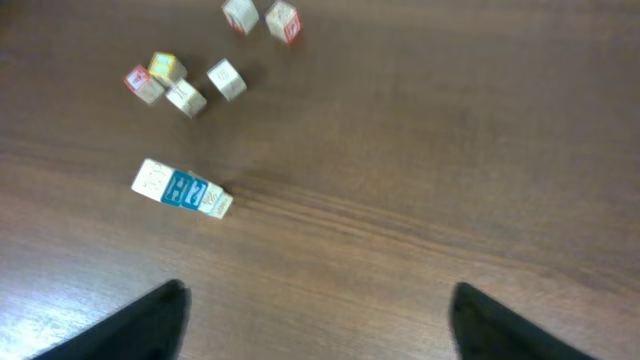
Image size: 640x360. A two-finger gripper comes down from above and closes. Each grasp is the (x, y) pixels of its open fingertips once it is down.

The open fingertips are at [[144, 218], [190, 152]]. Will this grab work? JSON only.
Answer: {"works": true}

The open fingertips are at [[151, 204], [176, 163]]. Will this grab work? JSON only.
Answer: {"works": true}

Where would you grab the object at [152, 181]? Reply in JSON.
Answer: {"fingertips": [[154, 221], [186, 153]]}

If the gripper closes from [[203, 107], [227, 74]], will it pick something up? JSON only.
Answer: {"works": false, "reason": "finger_hits_object"}

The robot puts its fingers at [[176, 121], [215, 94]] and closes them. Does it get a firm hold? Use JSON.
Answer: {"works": true}

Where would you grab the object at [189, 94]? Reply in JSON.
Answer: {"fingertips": [[175, 118], [205, 86]]}

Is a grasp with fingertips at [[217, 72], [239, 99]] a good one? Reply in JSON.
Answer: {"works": true}

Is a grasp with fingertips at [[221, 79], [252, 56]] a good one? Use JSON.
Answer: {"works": false, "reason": "finger_hits_object"}

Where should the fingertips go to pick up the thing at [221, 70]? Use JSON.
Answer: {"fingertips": [[214, 96], [245, 72]]}

